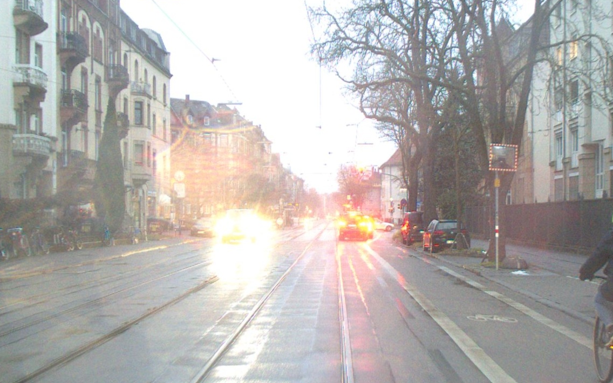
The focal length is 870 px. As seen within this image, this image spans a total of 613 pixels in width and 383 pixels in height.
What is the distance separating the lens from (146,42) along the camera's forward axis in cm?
8060

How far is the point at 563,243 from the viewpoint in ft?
119

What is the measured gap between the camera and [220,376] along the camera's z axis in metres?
8.43

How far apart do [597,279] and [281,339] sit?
14.0ft

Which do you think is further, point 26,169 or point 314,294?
point 26,169

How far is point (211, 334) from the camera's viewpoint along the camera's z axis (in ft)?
37.0

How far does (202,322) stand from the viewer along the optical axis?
1259cm

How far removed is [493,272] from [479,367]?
15070 mm

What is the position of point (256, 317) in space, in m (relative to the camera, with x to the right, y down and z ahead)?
(-0.77, 1.84, 13.29)

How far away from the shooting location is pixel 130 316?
44.9ft

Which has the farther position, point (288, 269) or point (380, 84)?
point (380, 84)

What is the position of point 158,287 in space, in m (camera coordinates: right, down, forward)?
(-3.12, 1.94, 18.57)

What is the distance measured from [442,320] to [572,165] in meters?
44.7

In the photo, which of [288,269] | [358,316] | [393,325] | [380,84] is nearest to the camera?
[393,325]

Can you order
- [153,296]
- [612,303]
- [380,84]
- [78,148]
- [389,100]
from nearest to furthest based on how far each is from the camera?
1. [612,303]
2. [153,296]
3. [380,84]
4. [389,100]
5. [78,148]

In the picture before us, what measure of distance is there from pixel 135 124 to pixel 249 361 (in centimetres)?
6614

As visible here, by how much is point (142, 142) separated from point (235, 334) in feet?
210

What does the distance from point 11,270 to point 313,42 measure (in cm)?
2178

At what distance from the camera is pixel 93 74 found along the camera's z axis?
61956 mm

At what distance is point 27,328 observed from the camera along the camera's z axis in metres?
12.5

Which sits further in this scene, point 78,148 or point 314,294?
point 78,148

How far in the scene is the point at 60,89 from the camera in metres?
55.0

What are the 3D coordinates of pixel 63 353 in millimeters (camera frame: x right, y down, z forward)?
(-2732, 1740, 9943)
